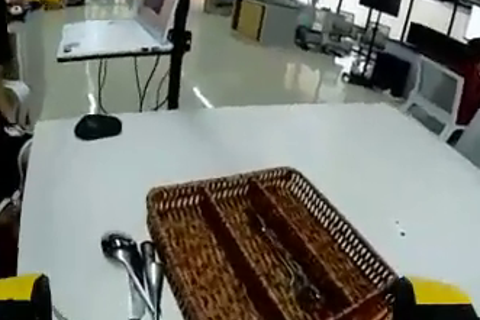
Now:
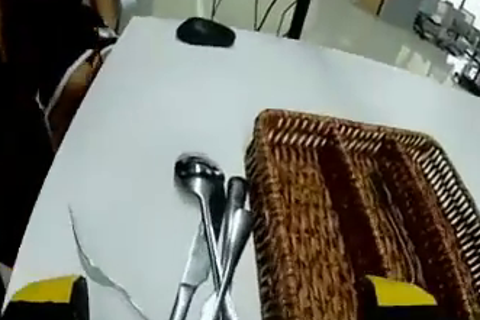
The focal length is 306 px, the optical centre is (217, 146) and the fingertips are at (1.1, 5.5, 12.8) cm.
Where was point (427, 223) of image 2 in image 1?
[293, 235]
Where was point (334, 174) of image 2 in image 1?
[213, 220]
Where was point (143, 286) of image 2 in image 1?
out of view
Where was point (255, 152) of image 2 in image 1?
[151, 222]
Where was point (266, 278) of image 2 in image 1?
[181, 302]
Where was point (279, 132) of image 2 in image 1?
[166, 202]
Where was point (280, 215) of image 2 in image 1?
[175, 260]
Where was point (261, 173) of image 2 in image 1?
[158, 236]
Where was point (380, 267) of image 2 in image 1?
[256, 276]
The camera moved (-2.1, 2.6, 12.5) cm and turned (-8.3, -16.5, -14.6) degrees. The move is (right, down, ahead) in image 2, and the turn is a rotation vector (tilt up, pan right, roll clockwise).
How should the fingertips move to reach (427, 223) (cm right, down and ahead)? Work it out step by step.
Match in image 1: (293, 235)
Lens distortion: too large to triangulate
Depth ≈ 24.7 cm
Right of the camera ≈ 21.0 cm
Down from the camera ≈ 7.7 cm
Offset = (right, down, depth) − fingertips = (21.0, 7.7, 24.7) − (1.1, 5.5, 12.8) = (19.9, 2.2, 11.9) cm
Would the fingertips close on that exact spot? no
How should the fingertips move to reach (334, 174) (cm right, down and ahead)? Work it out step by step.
Match in image 1: (213, 220)
Lens distortion: too large to triangulate
Depth ≈ 29.4 cm
Right of the camera ≈ 11.8 cm
Down from the camera ≈ 2.8 cm
Offset = (right, down, depth) − fingertips = (11.8, 2.8, 29.4) − (1.1, 5.5, 12.8) = (10.7, -2.7, 16.6) cm
Would the fingertips close on that exact spot? no
